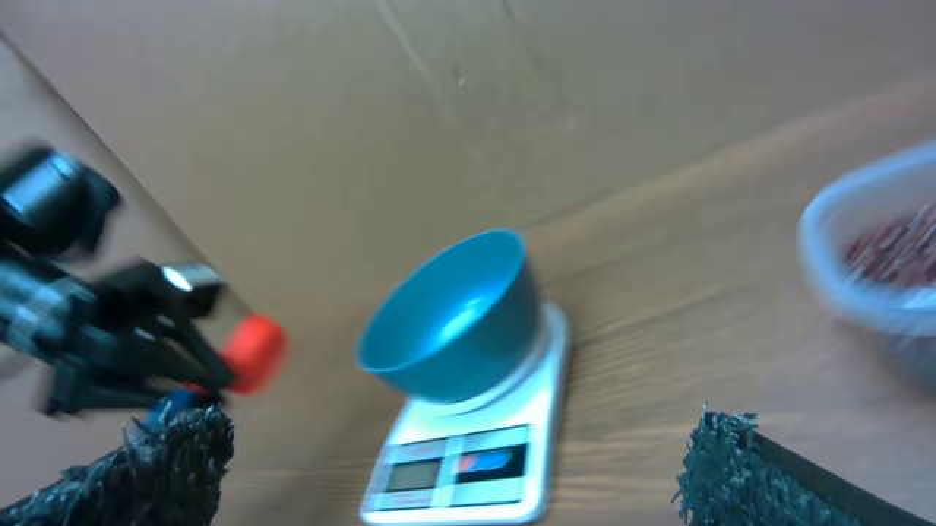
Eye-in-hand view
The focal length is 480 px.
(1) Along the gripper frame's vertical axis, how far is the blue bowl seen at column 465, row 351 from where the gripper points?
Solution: 4.8in down
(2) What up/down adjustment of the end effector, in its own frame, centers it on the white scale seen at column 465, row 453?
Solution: 8.0in down
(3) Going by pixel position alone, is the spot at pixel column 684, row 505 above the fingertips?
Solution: nope
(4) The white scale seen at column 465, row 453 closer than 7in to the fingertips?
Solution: nope
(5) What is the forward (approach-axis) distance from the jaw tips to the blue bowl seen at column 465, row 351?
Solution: 8.0in
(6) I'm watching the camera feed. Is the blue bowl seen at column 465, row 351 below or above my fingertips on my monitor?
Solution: above
